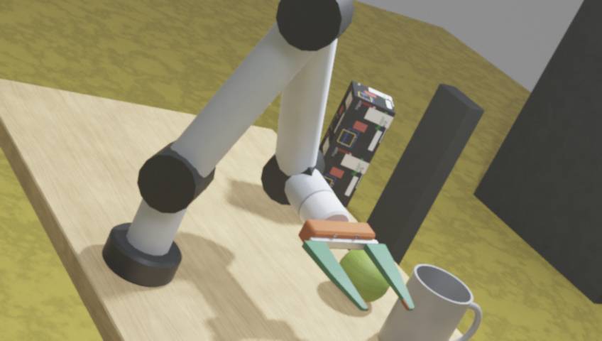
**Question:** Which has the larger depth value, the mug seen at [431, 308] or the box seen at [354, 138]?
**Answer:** The box.

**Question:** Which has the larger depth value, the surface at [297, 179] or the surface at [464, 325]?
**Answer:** The surface at [464, 325].

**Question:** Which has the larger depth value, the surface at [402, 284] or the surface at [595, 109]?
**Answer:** The surface at [595, 109].

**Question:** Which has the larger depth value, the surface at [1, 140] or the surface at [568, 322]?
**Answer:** The surface at [568, 322].

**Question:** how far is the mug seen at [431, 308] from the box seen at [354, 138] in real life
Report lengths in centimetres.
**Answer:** 35 cm.

